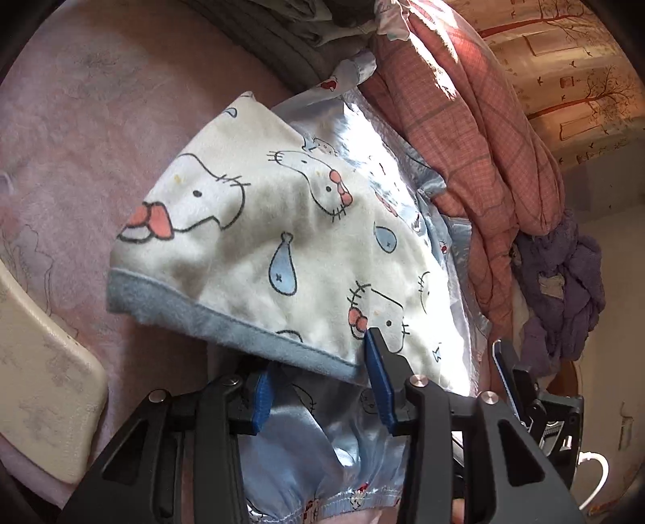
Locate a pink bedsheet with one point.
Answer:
(100,133)

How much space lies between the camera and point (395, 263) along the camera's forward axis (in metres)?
0.156

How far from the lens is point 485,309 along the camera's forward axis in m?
0.515

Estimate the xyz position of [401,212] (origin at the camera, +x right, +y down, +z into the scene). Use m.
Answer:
(0.091, -0.064, 0.264)

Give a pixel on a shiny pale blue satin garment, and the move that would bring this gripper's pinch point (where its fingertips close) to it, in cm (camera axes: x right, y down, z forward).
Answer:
[322, 455], offset (0.1, 6.3, -2.7)

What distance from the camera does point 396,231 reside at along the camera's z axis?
164mm

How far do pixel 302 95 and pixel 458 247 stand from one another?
0.372 m

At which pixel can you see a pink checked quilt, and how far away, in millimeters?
[483,141], 317 millimeters

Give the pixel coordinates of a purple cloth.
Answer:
(564,290)

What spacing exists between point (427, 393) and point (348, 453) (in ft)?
0.328

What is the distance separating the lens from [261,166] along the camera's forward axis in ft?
0.331

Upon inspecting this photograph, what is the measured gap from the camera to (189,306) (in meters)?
0.069

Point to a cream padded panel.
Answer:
[44, 371]

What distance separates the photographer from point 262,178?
98mm

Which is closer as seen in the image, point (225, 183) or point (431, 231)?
point (225, 183)

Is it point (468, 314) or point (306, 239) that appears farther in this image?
point (468, 314)

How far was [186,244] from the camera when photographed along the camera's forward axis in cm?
6.9

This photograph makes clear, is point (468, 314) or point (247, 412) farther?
point (468, 314)

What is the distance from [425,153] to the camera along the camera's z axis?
13.31 inches

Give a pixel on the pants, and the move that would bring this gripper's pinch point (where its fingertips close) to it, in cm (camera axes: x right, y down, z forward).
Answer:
(282, 226), offset (-1.6, -5.3, -2.8)

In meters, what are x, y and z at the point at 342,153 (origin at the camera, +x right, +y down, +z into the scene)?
(0.020, -0.110, 0.217)

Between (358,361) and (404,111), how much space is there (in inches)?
14.69

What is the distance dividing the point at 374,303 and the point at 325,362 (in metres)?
0.046
